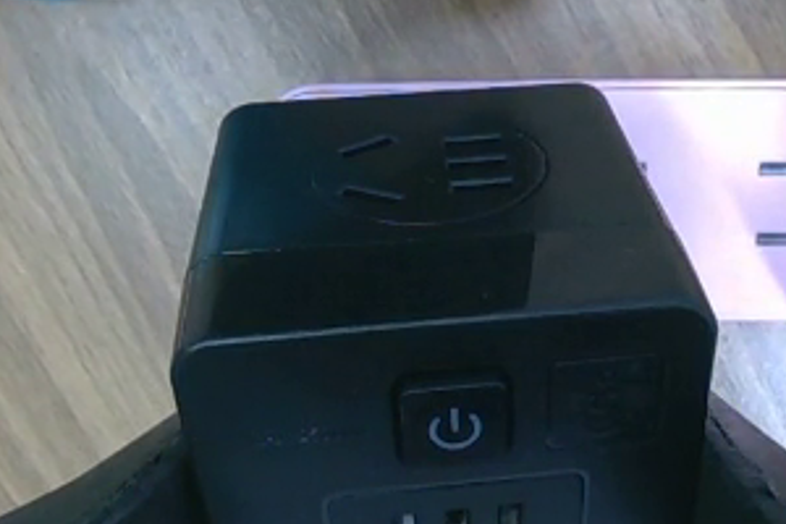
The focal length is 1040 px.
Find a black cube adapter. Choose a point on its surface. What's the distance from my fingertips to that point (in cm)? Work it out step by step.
Where the fingertips would meet: pixel (458, 414), depth ≈ 14.9 cm
Black cube adapter: pixel (446, 344), depth ≈ 10.9 cm
Ahead = object depth - fingertip depth = 10.9 - 14.9 = -4.0 cm
Right of the fingertips ≈ 0.0 cm
Down from the fingertips ≈ -1.2 cm
Total distance = √(ahead² + right² + down²) = √((-4.0)² + 0.0² + (-1.2)²) = 4.2 cm
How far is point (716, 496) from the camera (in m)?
0.117
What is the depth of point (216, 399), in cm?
11.0
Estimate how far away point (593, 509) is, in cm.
12.4
